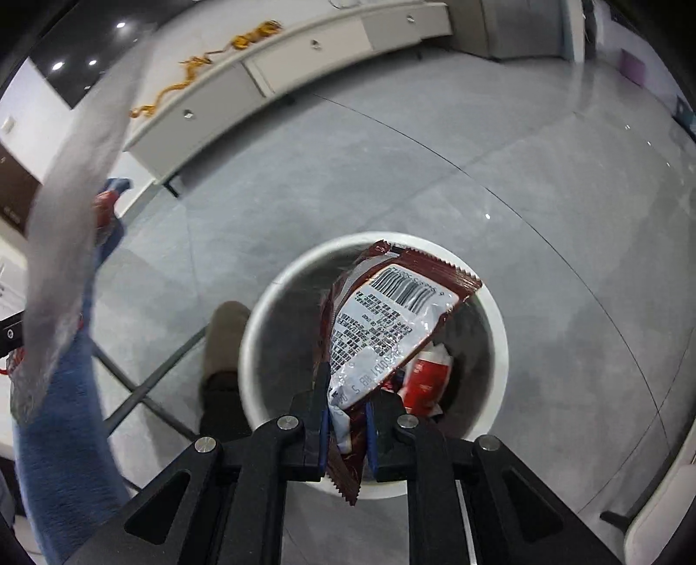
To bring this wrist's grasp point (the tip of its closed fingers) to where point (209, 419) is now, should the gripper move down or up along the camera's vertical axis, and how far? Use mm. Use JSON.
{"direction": "down", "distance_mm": 149}

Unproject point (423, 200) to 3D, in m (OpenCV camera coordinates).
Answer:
(0.190, -0.246, 0.592)

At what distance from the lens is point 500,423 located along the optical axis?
367mm

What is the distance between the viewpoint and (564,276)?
0.414 metres

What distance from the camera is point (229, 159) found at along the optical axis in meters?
1.015

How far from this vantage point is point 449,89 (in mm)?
786

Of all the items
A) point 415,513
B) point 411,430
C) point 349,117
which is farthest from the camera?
point 349,117

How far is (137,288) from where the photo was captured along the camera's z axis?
871 millimetres

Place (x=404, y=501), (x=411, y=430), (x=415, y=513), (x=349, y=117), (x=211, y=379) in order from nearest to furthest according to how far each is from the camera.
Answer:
(x=415, y=513) → (x=411, y=430) → (x=404, y=501) → (x=211, y=379) → (x=349, y=117)

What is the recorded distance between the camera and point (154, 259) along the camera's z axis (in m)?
0.902

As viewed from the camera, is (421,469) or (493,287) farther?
(493,287)

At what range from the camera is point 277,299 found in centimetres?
28.2

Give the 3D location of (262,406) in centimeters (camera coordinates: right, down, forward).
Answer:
(-7.9, 10.1, 24.1)

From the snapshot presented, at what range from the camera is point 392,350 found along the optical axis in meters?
0.108

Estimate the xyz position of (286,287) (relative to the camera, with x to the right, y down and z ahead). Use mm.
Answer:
(-61, -17, 284)

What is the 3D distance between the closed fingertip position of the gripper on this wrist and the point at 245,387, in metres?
0.158

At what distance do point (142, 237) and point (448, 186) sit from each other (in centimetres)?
134.6

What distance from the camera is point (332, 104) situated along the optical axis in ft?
3.129

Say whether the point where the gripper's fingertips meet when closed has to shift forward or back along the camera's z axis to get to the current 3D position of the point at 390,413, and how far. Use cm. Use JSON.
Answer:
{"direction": "back", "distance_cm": 4.0}

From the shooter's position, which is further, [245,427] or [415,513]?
[245,427]

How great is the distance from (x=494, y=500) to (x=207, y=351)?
547 mm

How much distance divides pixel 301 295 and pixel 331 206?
1.465 ft

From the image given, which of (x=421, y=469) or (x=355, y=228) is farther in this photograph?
(x=355, y=228)

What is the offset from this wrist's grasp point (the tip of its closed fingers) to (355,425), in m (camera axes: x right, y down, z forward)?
(0.003, 0.010, -0.035)

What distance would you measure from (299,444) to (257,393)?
19.3 centimetres

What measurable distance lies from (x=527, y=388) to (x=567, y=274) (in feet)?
0.854

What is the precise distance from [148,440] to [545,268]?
1135 millimetres
